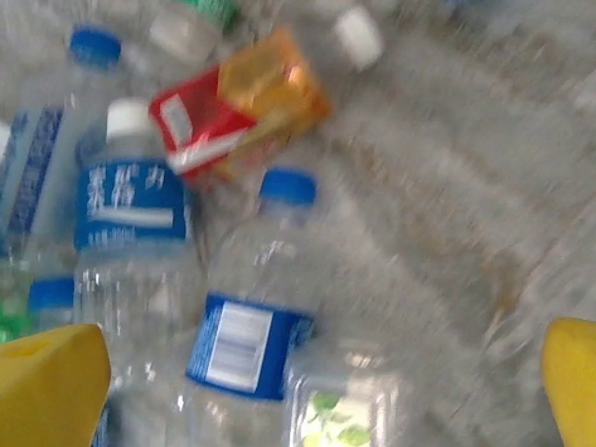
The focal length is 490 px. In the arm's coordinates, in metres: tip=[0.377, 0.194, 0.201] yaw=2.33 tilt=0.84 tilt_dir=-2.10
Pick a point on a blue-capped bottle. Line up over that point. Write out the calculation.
Blue-capped bottle: pixel (261, 305)
Going straight down, the gripper lands at: (427, 341)
Gap right in the picture ≈ -0.069 m
Gap up in the picture ≈ 0.017 m
Picture right, in the arm's axes = (cos(yaw), sin(yaw)) = (cos(2.33), sin(2.33)) = (-0.688, 0.725)
Picture up, in the arm's axes = (-sin(yaw), cos(yaw)) = (-0.725, -0.688)
Move = gap right × picture right + gap up × picture up = -0.069 × (-0.688, 0.725) + 0.017 × (-0.725, -0.688) = (0.035, -0.062) m
Target = tip + move = (0.377, 0.194) + (0.035, -0.062) = (0.412, 0.132) m
Distance to move = √(0.035² + (-0.062)²) = 0.071 m
Lined up before moving (within 0.02 m)? 0.071 ≥ 0.02, so no
